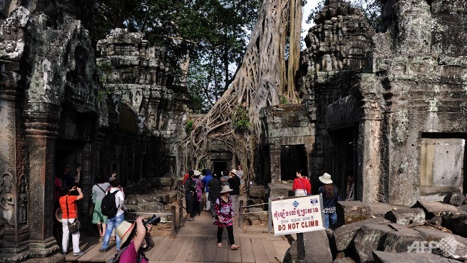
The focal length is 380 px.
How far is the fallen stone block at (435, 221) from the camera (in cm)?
441.8
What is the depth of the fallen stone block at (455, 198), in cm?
515.0
